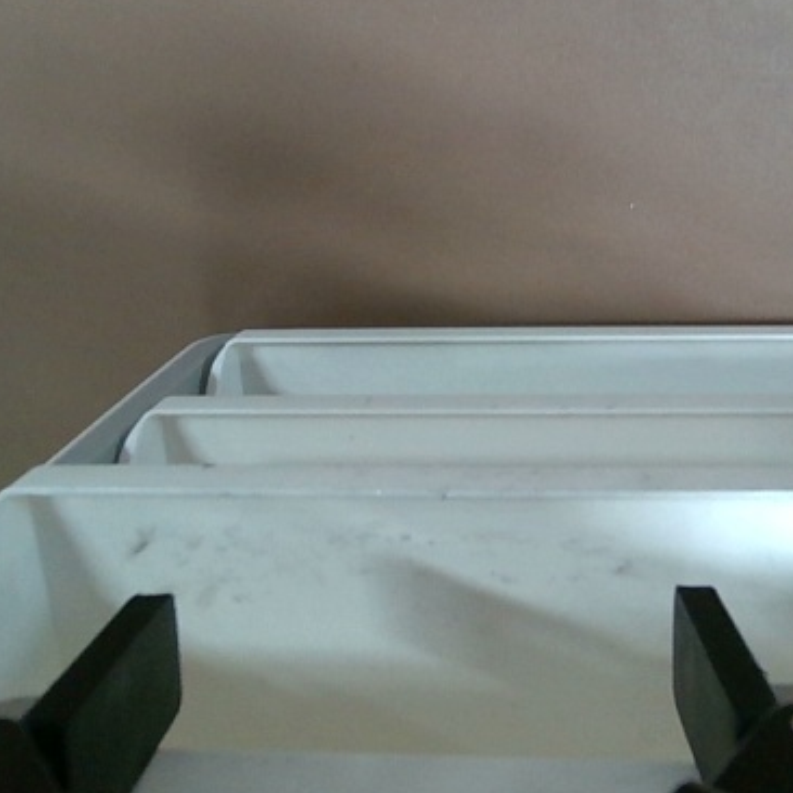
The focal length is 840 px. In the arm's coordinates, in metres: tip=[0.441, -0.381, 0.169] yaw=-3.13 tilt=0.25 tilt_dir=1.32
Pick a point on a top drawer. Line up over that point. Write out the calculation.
Top drawer: pixel (542, 575)
Where the gripper would land: (430, 608)
Offset right in the image ~ 0.022 m
Offset up in the image ~ -0.008 m (measured in the arm's xy plane; from this camera angle, the point appears above the landing spot)
Image right, in the arm's axes = (cos(yaw), sin(yaw)) = (cos(-3.13), sin(-3.13)) = (-1.000, -0.012)
Image up, in the arm's axes = (-sin(yaw), cos(yaw)) = (0.012, -1.000)
Move = offset right * image right + offset up * image up = 0.022 * (-1.000, -0.012) + (-0.008) * (0.012, -1.000) = (-0.022, 0.008) m
New position = tip + move = (0.441, -0.381) + (-0.022, 0.008) = (0.419, -0.373) m
Distance to move = sqrt((-0.022)**2 + 0.008**2) = 0.023 m
Lined up already (within 0.02 m)? 0.023 >= 0.02, so no
